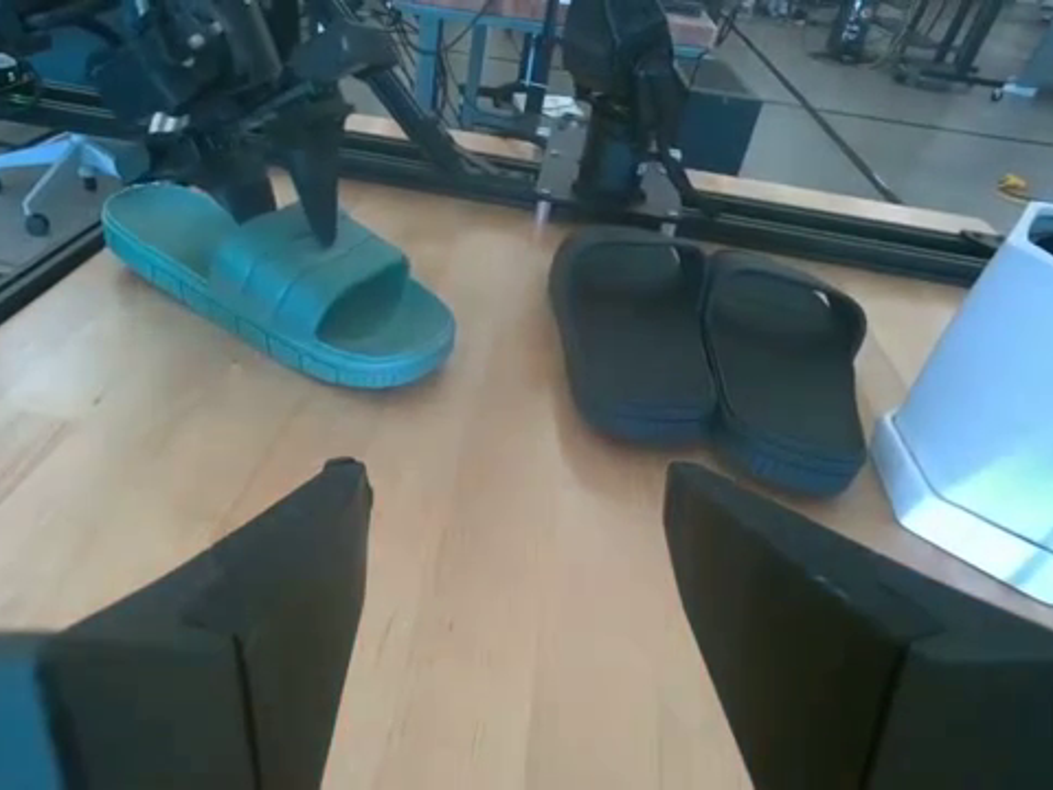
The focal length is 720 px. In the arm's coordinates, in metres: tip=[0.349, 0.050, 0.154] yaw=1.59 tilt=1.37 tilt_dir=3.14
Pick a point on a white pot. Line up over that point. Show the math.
White pot: at (1047, 396)
Spot straight below the gripper: below the image
Gap right in the image ≈ 0.238 m
Gap up in the image ≈ 0.161 m
Image right, in the arm's axes = (cos(yaw), sin(yaw)) = (cos(1.59), sin(1.59)) = (-0.019, 1.000)
Image up, in the arm's axes = (-sin(yaw), cos(yaw)) = (-1.000, -0.019)
Move = gap right × image right + gap up × image up = 0.238 × (-0.019, 1.000) + 0.161 × (-1.000, -0.019) = (-0.166, 0.235) m
New position = tip + move = (0.349, 0.050) + (-0.166, 0.235) = (0.183, 0.285) m
Length of the move = √((-0.166)² + 0.235²) = 0.288 m
Lined up before moving (within 0.02 m)? 0.288 ≥ 0.02, so no
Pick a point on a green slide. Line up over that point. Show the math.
Green slide: at (279, 279)
Spot straight below the gripper: below the image
Gap right in the image ≈ -0.096 m
Gap up in the image ≈ 0.273 m
Image right, in the arm's axes = (cos(yaw), sin(yaw)) = (cos(1.59), sin(1.59)) = (-0.019, 1.000)
Image up, in the arm's axes = (-sin(yaw), cos(yaw)) = (-1.000, -0.019)
Move = gap right × image right + gap up × image up = -0.096 × (-0.019, 1.000) + 0.273 × (-1.000, -0.019) = (-0.271, -0.101) m
New position = tip + move = (0.349, 0.050) + (-0.271, -0.101) = (0.078, -0.051) m
Length of the move = √((-0.271)² + (-0.101)²) = 0.289 m
Lined up before moving (within 0.02 m)? 0.289 ≥ 0.02, so no
